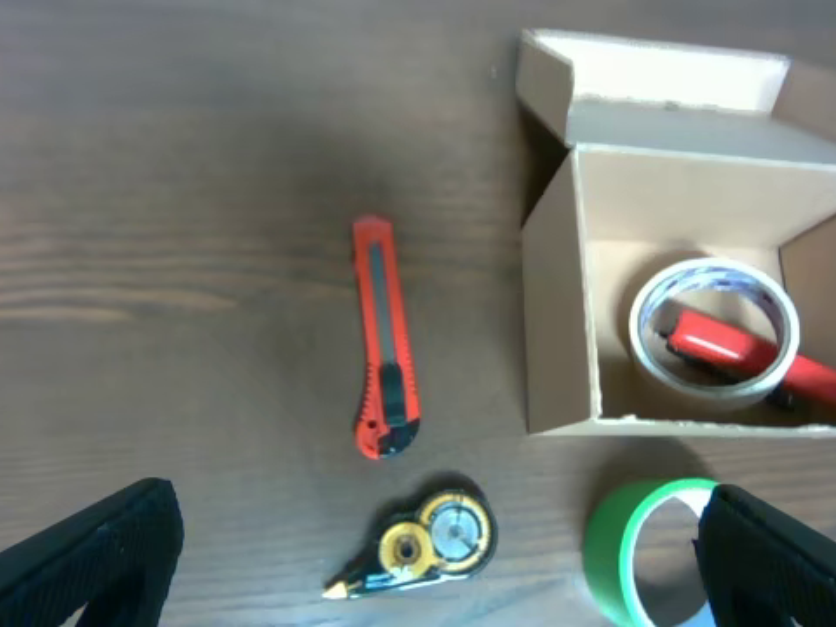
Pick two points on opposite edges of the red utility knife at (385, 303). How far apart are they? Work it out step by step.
Physical span ≈ 15.3 cm
Edges: (385, 220), (387, 456)
Span in the image = √((387 − 385)² + (456 − 220)²) = 236 px
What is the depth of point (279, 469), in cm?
33.0
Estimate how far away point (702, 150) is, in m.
0.308
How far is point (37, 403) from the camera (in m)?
0.327
